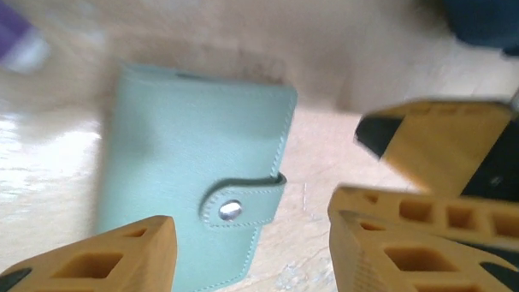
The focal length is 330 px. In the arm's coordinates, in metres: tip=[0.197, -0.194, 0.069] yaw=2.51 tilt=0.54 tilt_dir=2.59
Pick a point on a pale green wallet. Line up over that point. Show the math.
Pale green wallet: pixel (191, 159)
Going straight down, the gripper lands at: (193, 157)
Error right in the picture ≈ -0.001 m
Error up in the picture ≈ -0.001 m
Picture right, in the arm's axes = (cos(yaw), sin(yaw)) = (cos(2.51), sin(2.51)) = (-0.807, 0.590)
Picture up, in the arm's axes = (-sin(yaw), cos(yaw)) = (-0.590, -0.807)
Move = error right * picture right + error up * picture up = -0.001 * (-0.807, 0.590) + (-0.001) * (-0.590, -0.807) = (0.001, 0.000) m
Goal = tip + move = (0.197, -0.194) + (0.001, 0.000) = (0.198, -0.194) m
Length of the move = sqrt(0.001^2 + 0.000^2) = 0.001 m
Lined up before moving (within 0.02 m)? 0.001 < 0.02, so yes
